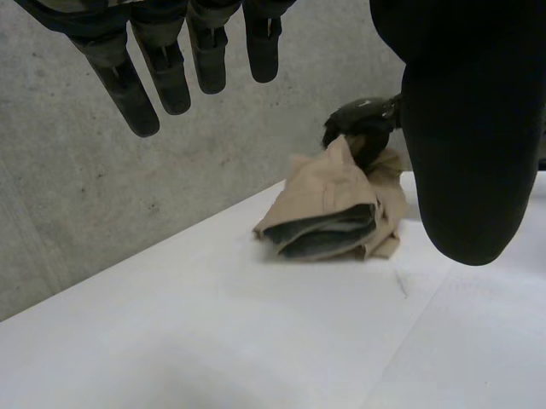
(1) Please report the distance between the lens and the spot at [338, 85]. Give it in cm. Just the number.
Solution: 112.5
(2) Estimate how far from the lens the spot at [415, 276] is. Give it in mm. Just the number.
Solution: 382
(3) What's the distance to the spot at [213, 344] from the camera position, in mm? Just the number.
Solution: 351
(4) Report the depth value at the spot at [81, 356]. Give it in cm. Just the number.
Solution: 38.5
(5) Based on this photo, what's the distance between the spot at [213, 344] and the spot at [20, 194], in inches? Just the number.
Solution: 16.6
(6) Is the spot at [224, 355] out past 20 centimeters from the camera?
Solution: Yes.
